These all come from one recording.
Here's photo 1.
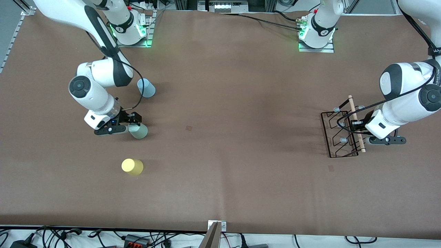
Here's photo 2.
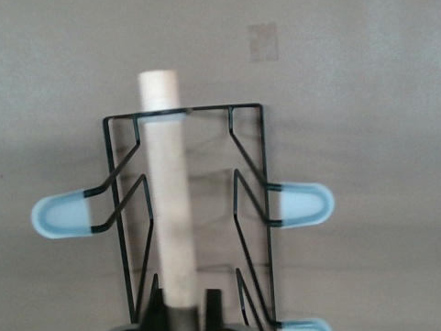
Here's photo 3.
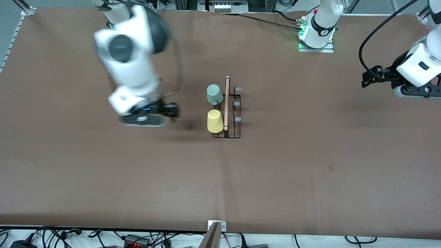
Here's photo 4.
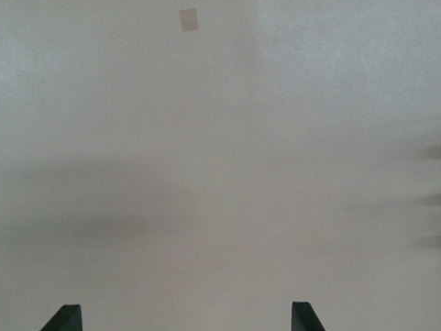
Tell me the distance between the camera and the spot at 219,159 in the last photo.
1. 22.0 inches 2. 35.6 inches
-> 1
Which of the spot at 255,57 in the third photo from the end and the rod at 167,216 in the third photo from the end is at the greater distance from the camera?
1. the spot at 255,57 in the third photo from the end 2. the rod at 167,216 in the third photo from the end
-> 1
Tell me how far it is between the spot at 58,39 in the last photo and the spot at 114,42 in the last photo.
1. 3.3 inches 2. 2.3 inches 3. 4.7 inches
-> 1
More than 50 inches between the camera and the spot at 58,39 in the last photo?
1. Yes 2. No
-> 2
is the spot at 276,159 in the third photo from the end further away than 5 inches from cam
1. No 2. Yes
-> 2
